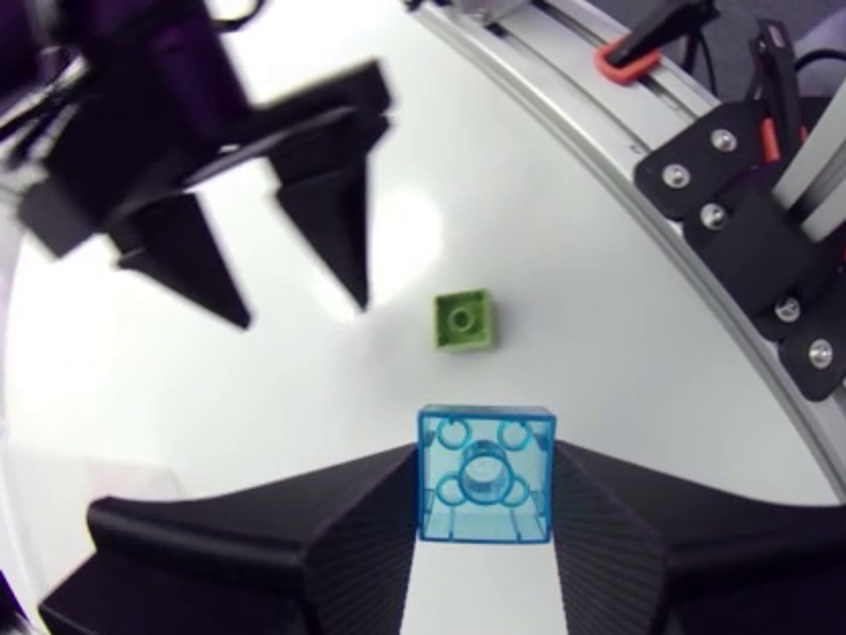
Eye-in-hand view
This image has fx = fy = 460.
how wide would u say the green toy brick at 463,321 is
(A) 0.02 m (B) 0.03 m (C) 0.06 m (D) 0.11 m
(B)
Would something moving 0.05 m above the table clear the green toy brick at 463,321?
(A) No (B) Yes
(B)
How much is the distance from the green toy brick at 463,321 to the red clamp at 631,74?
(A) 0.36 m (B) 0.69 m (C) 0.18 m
(C)
